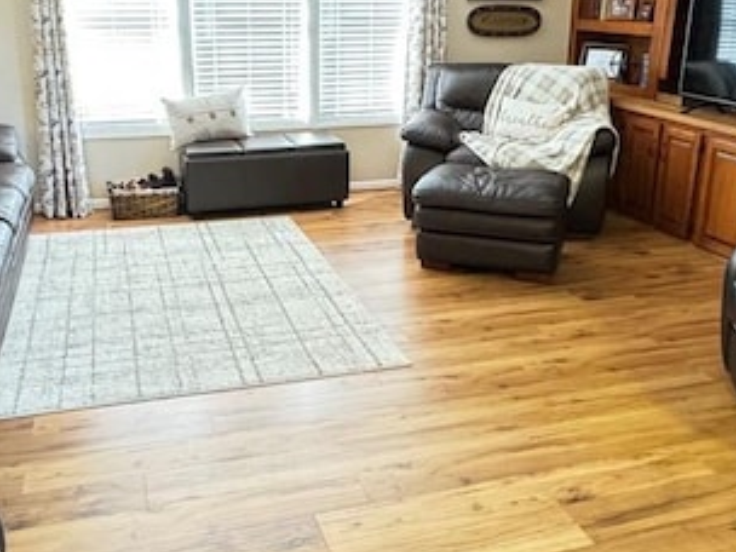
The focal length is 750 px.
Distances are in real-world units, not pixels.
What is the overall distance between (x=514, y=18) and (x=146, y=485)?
4.65 metres

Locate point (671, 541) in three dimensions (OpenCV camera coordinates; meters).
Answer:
(0.84, 0.73, 2.17)

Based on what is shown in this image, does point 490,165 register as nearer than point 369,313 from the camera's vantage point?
No

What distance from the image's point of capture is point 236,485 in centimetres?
235

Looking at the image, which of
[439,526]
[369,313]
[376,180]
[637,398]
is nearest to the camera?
[439,526]

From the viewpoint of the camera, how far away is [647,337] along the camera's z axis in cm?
337

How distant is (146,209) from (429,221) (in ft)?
6.72

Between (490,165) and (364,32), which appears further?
(364,32)

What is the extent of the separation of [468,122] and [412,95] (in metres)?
0.63

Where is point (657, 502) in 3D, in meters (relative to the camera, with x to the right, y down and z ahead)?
(0.86, 0.67, 2.33)

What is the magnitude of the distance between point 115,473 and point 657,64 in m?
4.21

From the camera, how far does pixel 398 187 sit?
582 cm

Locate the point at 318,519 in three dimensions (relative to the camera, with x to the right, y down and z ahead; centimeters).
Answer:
(-15, 69, 221)

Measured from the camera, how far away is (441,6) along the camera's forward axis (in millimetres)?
5423

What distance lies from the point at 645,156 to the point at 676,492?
3015 mm

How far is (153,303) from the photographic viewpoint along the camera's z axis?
11.8 ft

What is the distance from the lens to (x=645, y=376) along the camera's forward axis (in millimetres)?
3045

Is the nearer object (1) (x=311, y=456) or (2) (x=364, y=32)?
(1) (x=311, y=456)

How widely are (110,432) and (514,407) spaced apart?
1433 millimetres

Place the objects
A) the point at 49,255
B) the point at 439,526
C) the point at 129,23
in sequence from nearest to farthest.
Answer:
the point at 439,526
the point at 49,255
the point at 129,23

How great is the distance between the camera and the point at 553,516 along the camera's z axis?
7.39ft

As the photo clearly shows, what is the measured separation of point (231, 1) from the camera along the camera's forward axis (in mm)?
5130

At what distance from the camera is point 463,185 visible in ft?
12.9
